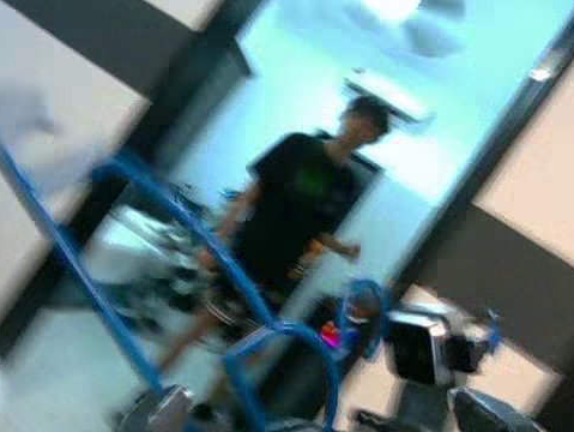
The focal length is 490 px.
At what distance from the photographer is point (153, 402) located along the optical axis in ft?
0.312

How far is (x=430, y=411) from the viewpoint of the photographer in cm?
31.3

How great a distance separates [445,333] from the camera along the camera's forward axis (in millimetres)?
320

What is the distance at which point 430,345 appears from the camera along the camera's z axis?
1.014 feet
